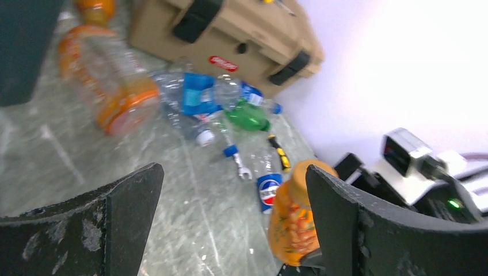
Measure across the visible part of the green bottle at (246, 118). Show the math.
Real size ~ 6.4 cm
Edge pixels: (242, 128), (254, 105)
Size in pixels = sqrt((254 - 242)**2 + (128 - 105)**2) = 26 px
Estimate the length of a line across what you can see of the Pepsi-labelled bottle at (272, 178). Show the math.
Real size ~ 5.5 cm
Edge pixels: (257, 181), (282, 177)
Size in pixels = sqrt((282 - 257)**2 + (181 - 177)**2) = 25 px
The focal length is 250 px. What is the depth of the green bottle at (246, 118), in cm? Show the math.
Distance from the camera = focal length * real size / size in pixels = 250 * 6.4 / 26 = 61.5 cm
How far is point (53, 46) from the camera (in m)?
0.40
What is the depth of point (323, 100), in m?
0.78
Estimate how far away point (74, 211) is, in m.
0.08
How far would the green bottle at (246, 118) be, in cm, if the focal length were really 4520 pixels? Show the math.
Distance from the camera = focal length * real size / size in pixels = 4520 * 6.4 / 26 = 1112.6 cm
